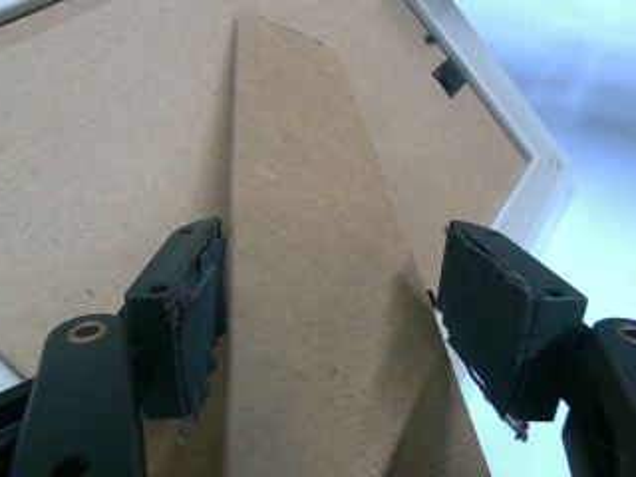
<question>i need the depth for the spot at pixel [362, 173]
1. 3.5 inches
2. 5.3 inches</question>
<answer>2</answer>
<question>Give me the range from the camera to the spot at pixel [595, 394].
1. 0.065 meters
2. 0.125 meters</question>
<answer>1</answer>
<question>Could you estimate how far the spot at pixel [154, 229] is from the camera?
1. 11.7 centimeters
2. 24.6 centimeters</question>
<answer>1</answer>
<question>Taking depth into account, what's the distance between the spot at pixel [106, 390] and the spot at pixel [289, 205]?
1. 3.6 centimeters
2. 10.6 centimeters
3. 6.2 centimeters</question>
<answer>3</answer>
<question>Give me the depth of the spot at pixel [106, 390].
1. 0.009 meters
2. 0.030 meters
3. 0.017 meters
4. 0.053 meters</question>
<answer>4</answer>
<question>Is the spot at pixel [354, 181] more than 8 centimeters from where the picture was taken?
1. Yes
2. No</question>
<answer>1</answer>
